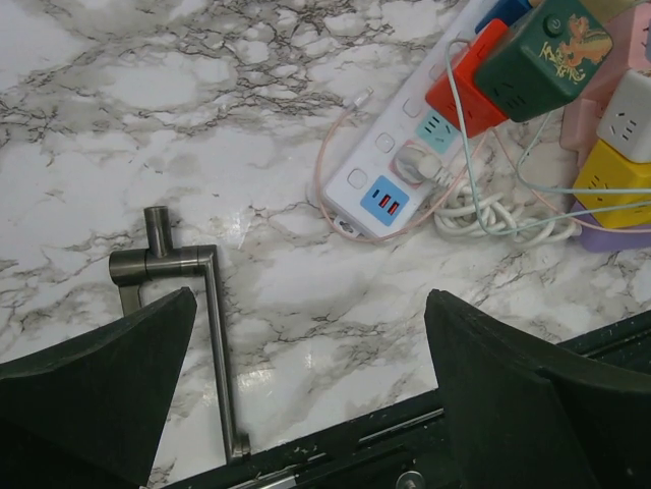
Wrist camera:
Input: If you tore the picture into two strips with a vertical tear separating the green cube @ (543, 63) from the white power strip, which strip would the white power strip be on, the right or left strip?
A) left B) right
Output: A)
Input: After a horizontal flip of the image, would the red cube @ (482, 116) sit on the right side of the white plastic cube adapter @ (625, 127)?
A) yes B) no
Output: A)
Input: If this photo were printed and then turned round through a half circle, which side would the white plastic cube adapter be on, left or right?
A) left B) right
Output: A)
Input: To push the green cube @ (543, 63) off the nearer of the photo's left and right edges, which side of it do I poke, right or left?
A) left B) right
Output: A)
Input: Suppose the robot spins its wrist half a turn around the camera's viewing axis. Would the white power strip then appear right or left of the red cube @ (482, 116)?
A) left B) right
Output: B)
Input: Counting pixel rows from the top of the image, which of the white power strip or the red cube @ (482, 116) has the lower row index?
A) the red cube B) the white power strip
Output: A)
